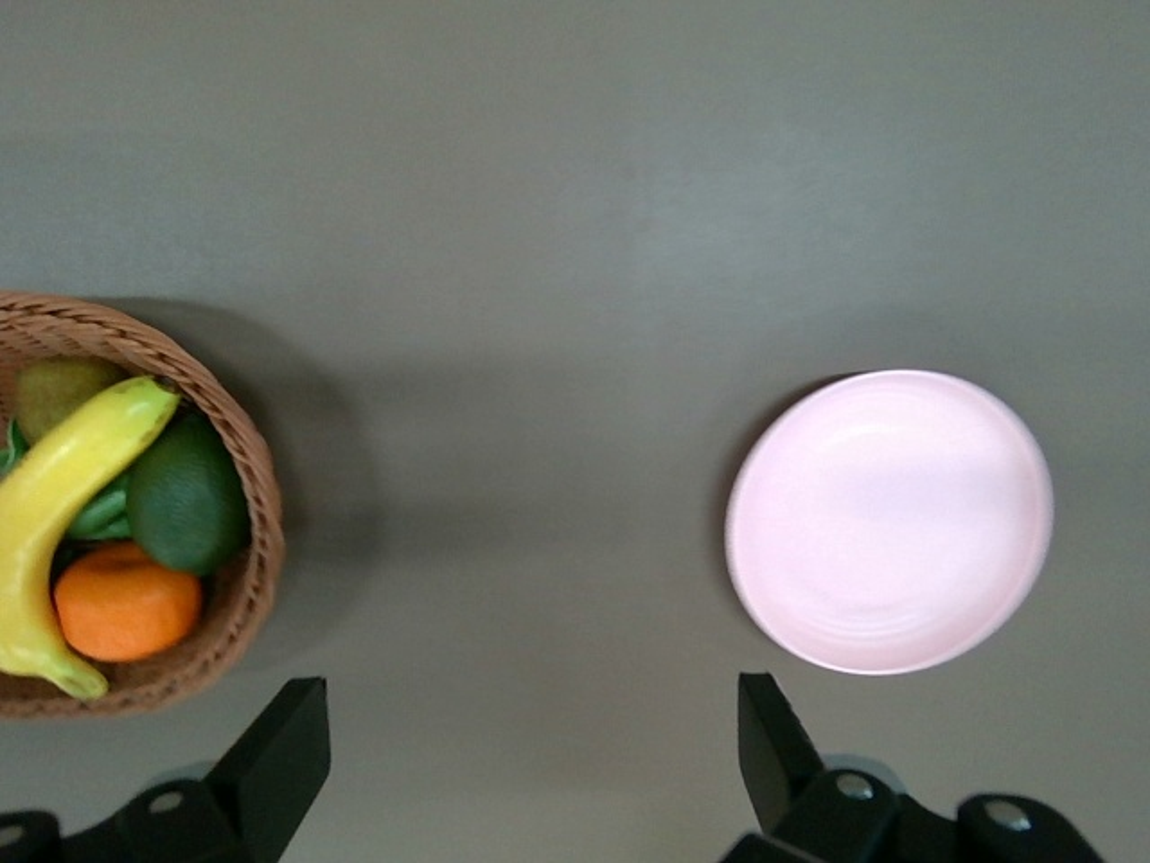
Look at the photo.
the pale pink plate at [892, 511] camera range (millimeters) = 442
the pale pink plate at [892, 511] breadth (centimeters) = 20.2
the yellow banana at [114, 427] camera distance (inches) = 13.9
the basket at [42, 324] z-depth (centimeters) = 36.2
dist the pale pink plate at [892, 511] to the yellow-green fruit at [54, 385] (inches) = 19.6
